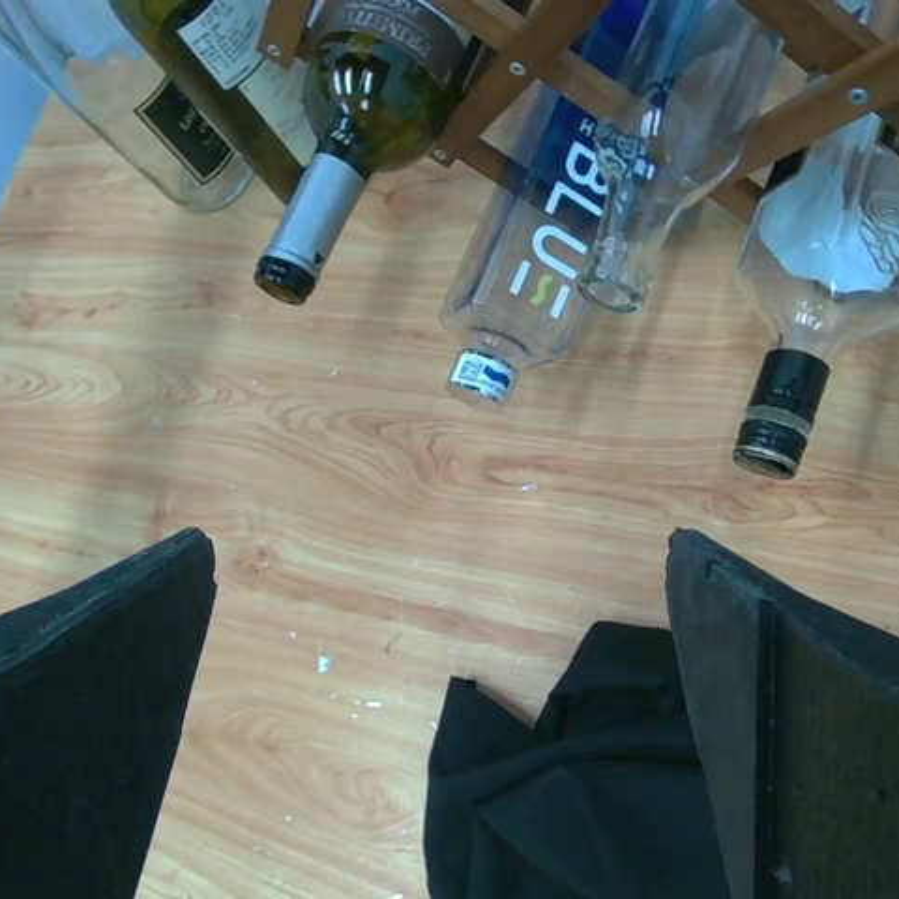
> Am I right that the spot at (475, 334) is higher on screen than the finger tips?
Yes.
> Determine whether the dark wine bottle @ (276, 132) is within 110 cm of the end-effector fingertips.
Yes.
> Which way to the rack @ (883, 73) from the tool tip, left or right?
Right.
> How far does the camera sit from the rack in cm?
29.5 cm.
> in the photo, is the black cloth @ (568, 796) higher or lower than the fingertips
Lower.
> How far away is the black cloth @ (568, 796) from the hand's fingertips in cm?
23.9 cm.
